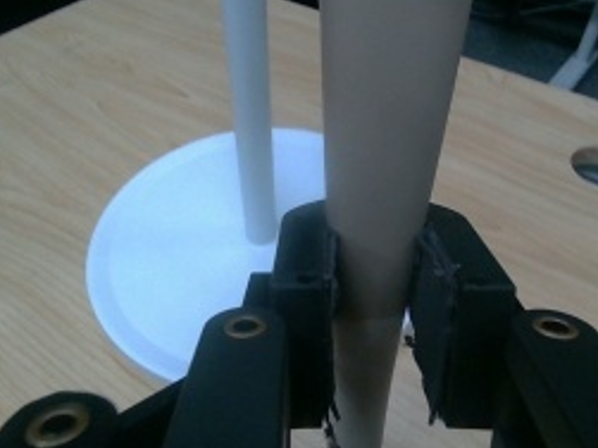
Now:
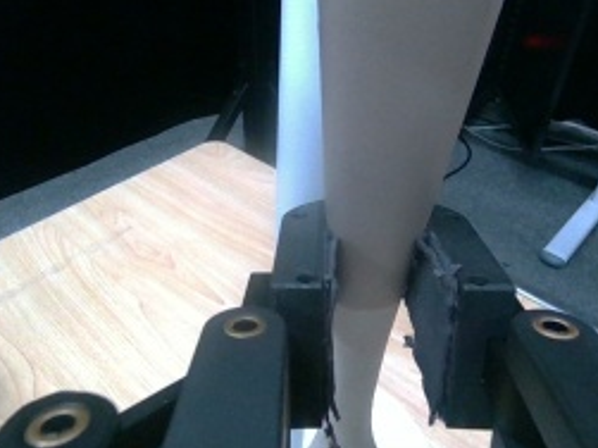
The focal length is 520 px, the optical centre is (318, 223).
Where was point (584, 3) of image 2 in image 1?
out of view
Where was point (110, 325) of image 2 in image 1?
[68, 123]
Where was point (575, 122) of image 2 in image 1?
out of view
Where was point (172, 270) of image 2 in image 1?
[130, 74]
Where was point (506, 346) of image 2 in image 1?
on the gripper
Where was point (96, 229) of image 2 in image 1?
[44, 47]
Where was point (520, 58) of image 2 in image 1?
out of view
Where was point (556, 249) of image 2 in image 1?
hidden
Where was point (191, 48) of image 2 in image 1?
out of view
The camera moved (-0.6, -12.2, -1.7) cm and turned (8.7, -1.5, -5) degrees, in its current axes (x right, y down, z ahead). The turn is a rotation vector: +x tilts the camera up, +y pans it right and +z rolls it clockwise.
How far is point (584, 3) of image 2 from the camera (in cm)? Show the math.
Match in image 1: out of view, so can't triangulate
Depth by eye ~ 137.6 cm
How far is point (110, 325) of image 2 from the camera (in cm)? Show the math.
Match in image 1: (68, 123)
Lens distortion: small
Corrected for the turn = (68, 123) rotated by (-8.7, 1.5, 5) degrees = (95, 184)
Parallax in y = 184 - 325 = -141 px
Pixels from centre = 184 - 223 = -39 px
Depth = (focal length * move down - pixels from centre * move ahead) / parallax = (520 * (-12.2) - (-39) * (-1.7)) / (-141) = (-6344 - 66.3) / (-141) = -6410.3 / (-141) = 45.5 cm
